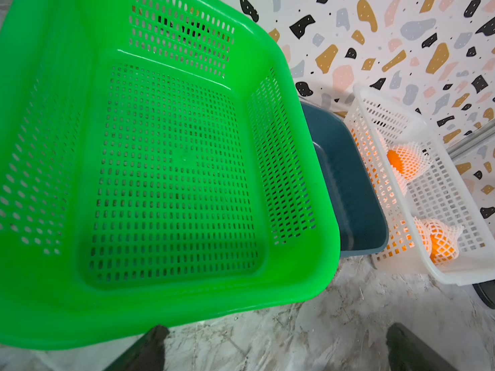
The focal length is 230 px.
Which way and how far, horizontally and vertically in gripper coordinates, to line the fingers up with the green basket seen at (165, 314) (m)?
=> Left 0.069 meters, then down 0.032 meters.
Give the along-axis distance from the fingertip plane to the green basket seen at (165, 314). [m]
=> Roughly 0.037 meters.
